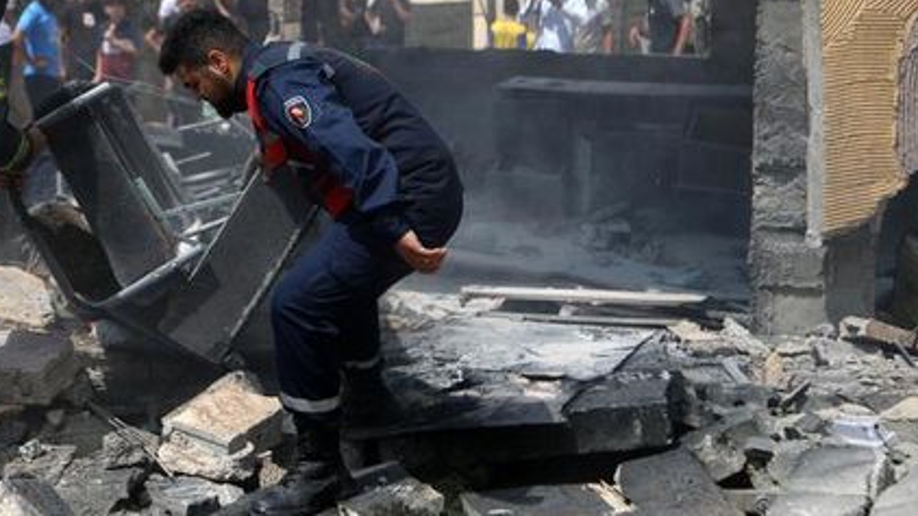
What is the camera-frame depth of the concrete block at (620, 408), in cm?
484.4
